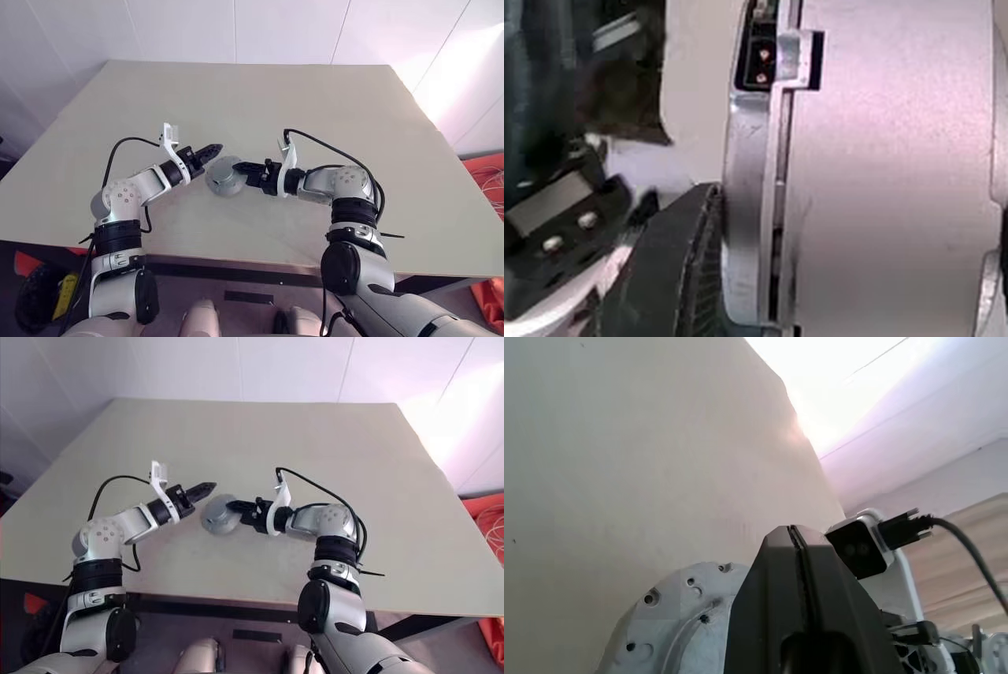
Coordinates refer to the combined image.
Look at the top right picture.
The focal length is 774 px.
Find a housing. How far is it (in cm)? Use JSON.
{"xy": [888, 172], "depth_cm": 8.5}
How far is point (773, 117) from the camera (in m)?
0.09
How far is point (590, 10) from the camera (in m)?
0.13
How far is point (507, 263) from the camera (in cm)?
15.5
